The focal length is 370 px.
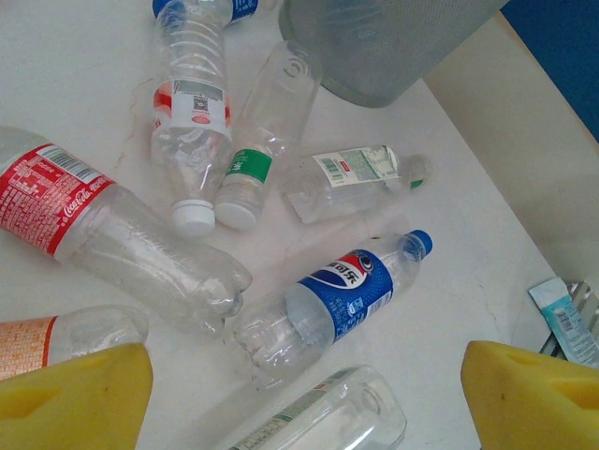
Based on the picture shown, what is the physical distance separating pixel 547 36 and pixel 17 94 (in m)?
0.657

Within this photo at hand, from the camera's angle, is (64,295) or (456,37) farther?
(456,37)

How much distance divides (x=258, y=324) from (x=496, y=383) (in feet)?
0.629

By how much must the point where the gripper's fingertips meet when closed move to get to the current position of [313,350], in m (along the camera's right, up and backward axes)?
(0.008, -0.054, -0.168)

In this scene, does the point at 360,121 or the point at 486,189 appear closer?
the point at 360,121

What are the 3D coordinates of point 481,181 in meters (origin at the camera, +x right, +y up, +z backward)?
(0.283, 0.067, -0.571)

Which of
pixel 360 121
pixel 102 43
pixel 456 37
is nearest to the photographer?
pixel 102 43

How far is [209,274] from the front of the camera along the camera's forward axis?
0.249m

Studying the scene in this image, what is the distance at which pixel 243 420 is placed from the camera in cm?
26.8

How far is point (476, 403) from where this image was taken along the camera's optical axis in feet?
0.287

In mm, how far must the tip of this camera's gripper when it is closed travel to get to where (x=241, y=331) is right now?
169

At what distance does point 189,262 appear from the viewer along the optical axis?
0.248 metres

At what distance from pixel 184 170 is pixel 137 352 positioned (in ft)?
0.694

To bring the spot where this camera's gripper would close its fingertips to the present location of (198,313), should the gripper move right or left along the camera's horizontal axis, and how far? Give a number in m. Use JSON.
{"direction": "left", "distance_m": 0.069}

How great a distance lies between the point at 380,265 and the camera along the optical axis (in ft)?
1.042

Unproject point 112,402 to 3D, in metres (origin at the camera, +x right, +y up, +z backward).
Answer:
(-0.040, -0.038, -0.077)

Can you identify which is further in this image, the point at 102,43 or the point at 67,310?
the point at 102,43

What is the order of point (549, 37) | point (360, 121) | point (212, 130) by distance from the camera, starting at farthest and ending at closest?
point (549, 37) > point (360, 121) > point (212, 130)

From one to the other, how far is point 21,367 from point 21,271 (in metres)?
0.093

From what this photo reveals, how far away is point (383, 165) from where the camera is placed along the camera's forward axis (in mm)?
378

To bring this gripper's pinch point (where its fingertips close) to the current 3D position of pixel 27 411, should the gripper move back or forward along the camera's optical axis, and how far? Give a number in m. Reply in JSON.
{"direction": "back", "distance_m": 0.023}

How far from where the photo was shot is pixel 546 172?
0.590 metres

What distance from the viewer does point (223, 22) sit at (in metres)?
0.405

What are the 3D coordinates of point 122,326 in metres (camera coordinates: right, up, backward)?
(-0.098, -0.056, -0.201)

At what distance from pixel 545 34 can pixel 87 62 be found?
601 millimetres

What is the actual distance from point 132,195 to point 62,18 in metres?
0.217

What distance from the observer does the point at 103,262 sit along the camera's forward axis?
0.229 metres
